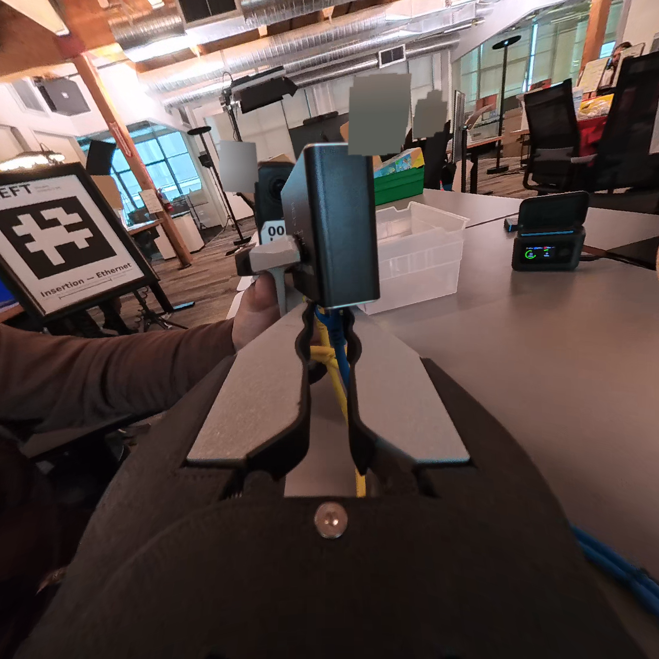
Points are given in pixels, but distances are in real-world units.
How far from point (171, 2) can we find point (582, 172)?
189.62 inches

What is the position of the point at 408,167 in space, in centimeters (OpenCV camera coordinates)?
(30.8, -63.0, 107.7)

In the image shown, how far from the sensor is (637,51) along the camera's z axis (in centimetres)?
295.4

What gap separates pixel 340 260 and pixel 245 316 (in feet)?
0.543

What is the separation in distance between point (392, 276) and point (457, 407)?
31.6 cm

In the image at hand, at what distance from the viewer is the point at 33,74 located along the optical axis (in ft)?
11.650

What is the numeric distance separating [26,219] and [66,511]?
603mm

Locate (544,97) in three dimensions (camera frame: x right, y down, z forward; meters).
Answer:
(1.436, -1.550, 1.849)

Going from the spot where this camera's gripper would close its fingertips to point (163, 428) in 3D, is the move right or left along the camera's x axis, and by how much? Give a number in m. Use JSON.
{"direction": "left", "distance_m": 0.042}

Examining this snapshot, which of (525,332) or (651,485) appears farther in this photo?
(525,332)

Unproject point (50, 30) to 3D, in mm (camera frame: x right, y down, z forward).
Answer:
(-3186, -3417, 3154)

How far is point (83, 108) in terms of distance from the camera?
4316 millimetres

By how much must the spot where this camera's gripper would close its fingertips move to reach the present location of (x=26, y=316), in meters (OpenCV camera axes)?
(-1.417, -0.045, 1.143)

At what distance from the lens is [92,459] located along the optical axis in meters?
0.482

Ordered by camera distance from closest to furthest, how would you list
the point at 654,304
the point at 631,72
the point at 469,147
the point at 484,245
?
the point at 654,304, the point at 484,245, the point at 631,72, the point at 469,147

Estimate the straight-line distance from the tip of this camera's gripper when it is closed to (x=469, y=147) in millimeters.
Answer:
4663

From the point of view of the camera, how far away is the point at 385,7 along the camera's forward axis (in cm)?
458.5

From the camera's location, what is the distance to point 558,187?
2.020m

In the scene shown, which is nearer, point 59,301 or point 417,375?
point 417,375

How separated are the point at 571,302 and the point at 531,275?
0.279 ft

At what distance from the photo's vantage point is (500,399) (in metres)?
0.234

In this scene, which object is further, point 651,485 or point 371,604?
point 651,485

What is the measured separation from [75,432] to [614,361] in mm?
684

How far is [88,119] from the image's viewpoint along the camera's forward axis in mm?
4446

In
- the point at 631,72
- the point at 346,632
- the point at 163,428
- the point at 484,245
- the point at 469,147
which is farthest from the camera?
the point at 469,147

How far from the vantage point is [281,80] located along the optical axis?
52.40 inches

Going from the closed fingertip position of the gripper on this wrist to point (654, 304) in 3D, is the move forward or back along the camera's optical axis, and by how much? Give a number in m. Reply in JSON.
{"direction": "forward", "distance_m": 0.133}
